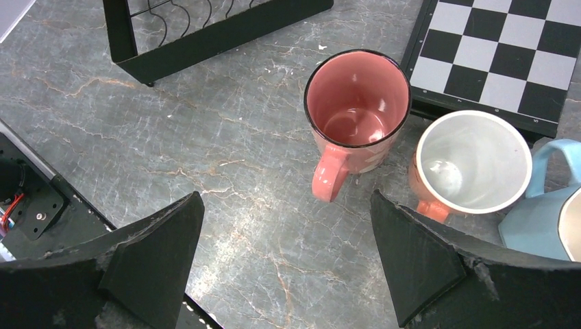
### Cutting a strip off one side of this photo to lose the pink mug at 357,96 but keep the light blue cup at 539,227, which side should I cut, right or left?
Left.

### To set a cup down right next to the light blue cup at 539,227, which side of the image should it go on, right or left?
Right.

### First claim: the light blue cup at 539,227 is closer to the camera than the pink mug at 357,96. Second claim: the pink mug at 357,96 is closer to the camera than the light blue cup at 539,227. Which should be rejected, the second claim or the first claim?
The second claim.

